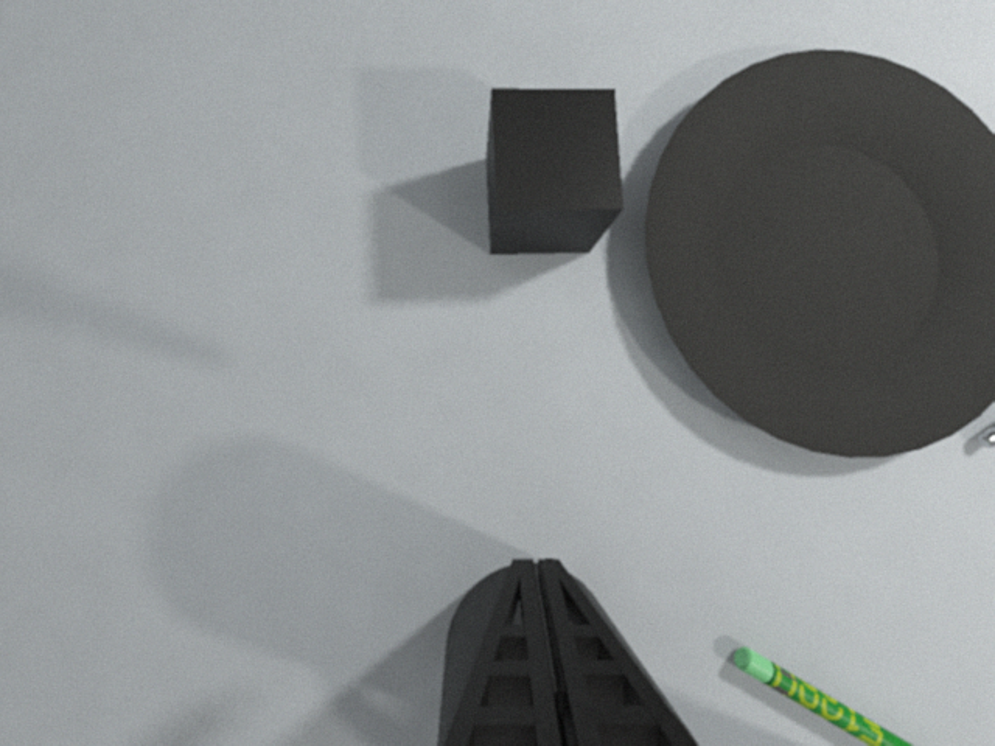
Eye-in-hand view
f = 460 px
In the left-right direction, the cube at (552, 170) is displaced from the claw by 0.4 in right.
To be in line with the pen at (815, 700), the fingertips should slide 4.8 in right.
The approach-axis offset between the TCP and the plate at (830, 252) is 4.5 in.
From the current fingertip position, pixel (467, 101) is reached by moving 0.9 in left, 6.2 in up and 4.8 in forward.
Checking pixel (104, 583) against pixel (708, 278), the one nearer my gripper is pixel (708, 278).
